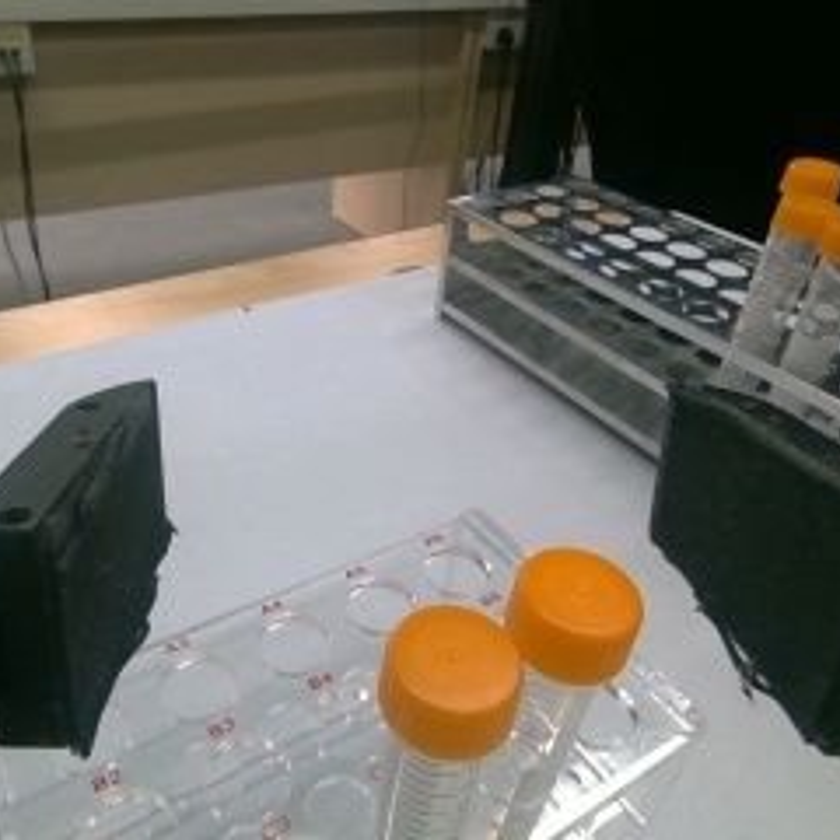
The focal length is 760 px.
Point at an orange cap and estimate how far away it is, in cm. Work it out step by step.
Location: (453, 666)
Opposite edges: (436, 758), (465, 610)
Span in pixels = sqrt((465 - 436)**2 + (758 - 610)**2) = 151 px
Physical span ~ 2.2 cm
Depth = focal length * physical span / span in pixels = 760 * 2.2 / 151 = 11.1 cm
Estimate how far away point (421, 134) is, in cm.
178.5
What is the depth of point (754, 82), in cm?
114.5
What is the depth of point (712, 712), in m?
0.246
